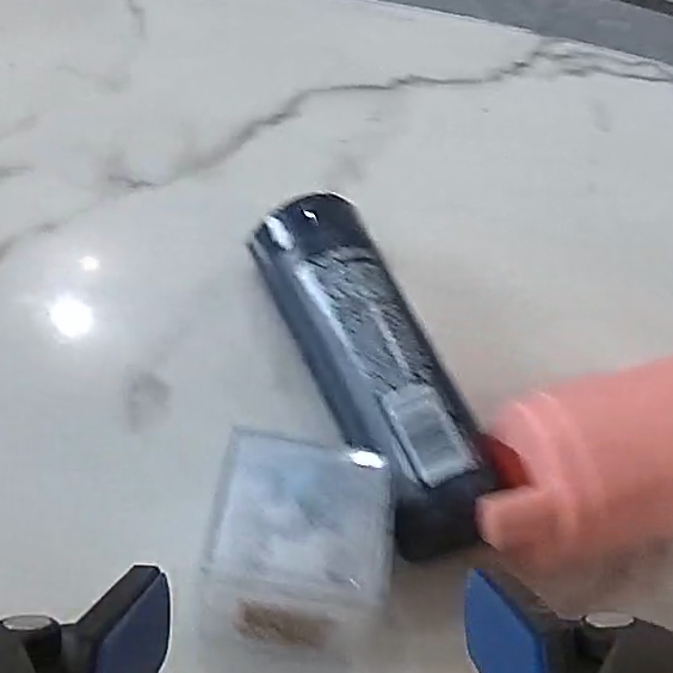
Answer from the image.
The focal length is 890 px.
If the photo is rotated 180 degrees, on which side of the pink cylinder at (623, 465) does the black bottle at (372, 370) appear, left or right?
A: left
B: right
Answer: B: right
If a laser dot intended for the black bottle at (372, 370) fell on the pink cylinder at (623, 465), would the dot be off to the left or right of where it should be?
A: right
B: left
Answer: A: right
